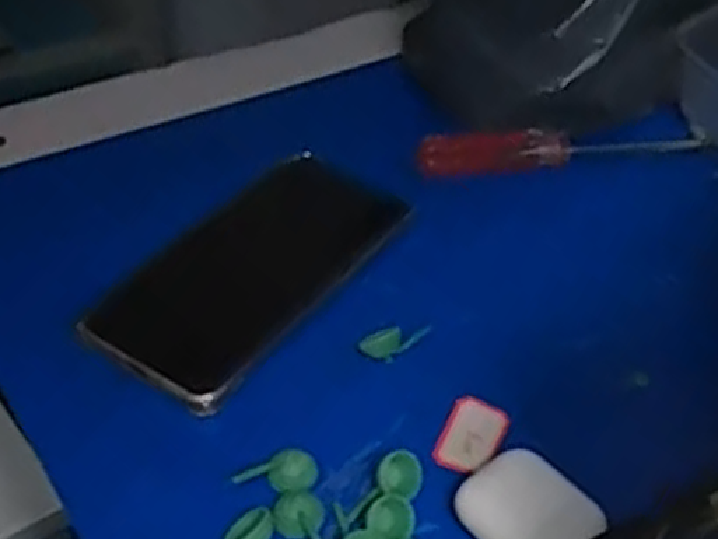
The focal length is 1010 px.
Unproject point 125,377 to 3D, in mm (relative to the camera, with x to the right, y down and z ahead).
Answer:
(-97, 45, 433)

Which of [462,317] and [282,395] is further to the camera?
[462,317]

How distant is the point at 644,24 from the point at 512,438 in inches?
10.04

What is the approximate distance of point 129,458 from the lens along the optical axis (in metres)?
0.41

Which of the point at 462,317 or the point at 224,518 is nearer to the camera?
the point at 224,518

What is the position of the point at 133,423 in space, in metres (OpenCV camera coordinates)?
(-0.091, 0.063, 0.421)

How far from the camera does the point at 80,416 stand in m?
0.43

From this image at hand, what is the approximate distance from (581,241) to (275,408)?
0.20 meters

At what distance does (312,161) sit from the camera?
536mm

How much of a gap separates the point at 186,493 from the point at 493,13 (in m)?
0.29

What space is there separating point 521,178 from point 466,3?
0.10 metres

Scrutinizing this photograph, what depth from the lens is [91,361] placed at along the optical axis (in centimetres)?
44.3

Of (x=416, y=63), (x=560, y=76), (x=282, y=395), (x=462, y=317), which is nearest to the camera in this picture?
(x=282, y=395)

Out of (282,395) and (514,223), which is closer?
(282,395)

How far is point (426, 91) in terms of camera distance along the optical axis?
23.46 inches

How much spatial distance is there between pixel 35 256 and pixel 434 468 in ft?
0.72

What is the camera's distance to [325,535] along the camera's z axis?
0.38 m

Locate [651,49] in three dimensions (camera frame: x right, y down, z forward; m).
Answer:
(0.164, -0.123, 0.559)

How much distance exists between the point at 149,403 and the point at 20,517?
181 mm

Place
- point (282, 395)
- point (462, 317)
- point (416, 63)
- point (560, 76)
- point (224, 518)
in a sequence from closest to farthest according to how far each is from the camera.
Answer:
point (224, 518), point (282, 395), point (462, 317), point (560, 76), point (416, 63)

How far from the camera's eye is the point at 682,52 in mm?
572

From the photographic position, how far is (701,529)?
323 millimetres

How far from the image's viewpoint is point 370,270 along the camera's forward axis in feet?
1.61
